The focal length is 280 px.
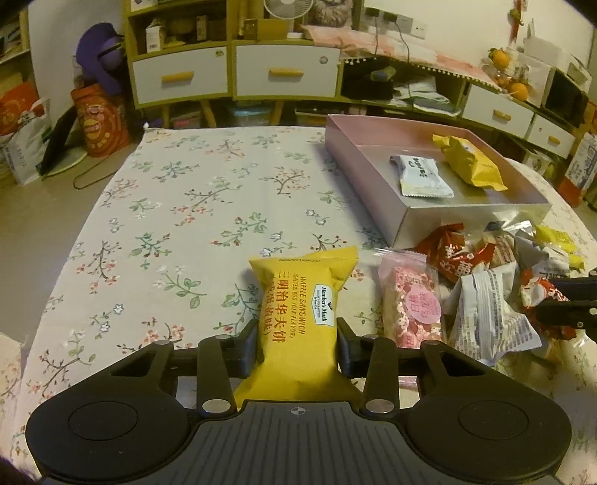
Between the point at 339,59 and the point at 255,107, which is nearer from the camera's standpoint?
the point at 339,59

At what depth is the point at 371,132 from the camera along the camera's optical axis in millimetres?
349

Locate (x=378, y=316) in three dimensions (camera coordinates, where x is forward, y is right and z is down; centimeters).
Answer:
(19.2, 5.7, 4.2)

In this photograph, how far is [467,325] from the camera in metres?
0.153

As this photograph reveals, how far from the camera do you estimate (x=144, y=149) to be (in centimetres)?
34.0

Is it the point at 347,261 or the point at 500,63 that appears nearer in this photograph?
the point at 347,261

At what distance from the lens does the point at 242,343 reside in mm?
112

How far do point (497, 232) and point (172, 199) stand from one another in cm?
34.8

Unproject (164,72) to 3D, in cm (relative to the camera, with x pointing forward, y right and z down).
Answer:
(75.8, -49.0, -67.6)

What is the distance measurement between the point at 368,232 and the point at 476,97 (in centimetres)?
114.3

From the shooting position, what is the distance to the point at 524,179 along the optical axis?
0.926ft

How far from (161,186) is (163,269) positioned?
128 millimetres

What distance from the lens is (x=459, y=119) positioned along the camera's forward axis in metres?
0.956

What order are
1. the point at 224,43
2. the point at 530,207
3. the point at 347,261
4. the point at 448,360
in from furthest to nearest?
1. the point at 224,43
2. the point at 530,207
3. the point at 347,261
4. the point at 448,360

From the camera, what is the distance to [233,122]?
3.351 ft

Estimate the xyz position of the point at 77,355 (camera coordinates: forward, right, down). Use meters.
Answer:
(0.147, -0.164, 0.071)

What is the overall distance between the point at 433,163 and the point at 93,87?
123.5 cm

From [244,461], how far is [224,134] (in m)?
0.404

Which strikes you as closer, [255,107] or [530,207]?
[530,207]

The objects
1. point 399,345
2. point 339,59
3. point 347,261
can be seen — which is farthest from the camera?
point 339,59

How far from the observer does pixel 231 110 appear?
3.139ft

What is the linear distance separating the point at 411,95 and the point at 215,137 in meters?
0.925

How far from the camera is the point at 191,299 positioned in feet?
0.628
